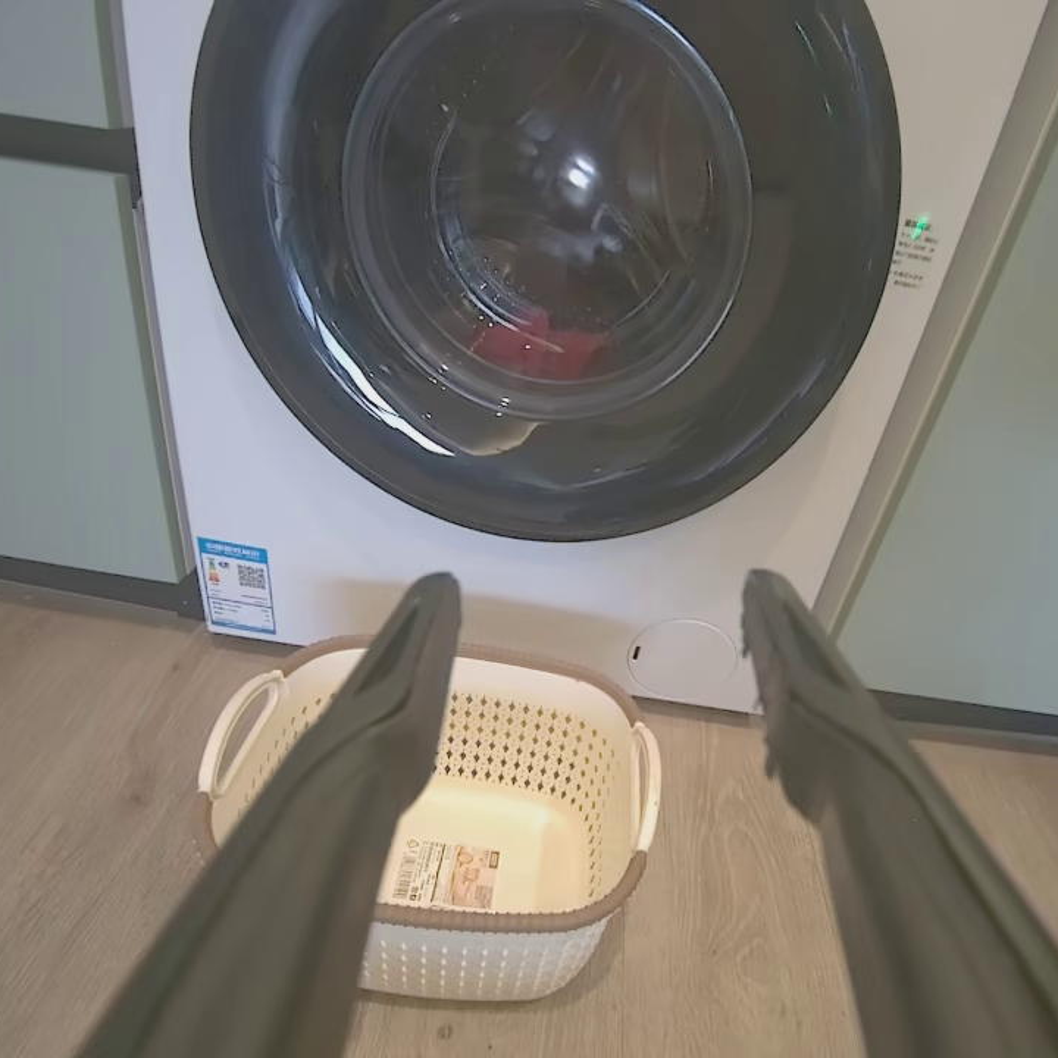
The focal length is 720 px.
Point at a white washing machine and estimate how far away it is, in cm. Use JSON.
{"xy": [550, 229], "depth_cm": 55.0}
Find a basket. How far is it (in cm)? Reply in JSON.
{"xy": [531, 820], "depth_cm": 64.6}
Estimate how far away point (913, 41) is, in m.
0.454
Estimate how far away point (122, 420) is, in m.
0.628
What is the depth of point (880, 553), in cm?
66.8
